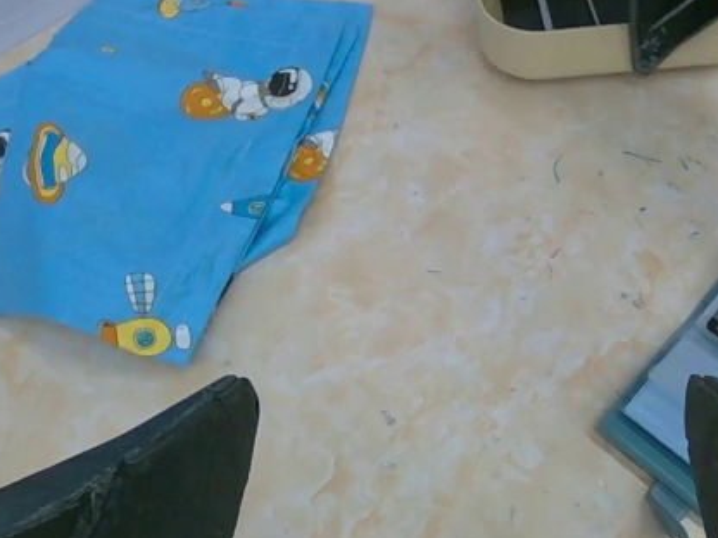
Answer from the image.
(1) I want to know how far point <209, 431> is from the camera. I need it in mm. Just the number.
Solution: 126
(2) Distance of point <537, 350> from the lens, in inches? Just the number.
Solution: 15.8
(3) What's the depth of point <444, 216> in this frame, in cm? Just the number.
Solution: 45.3
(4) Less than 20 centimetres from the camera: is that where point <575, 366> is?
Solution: No
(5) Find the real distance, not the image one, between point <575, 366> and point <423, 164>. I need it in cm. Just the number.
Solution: 16.2
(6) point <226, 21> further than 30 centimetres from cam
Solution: Yes
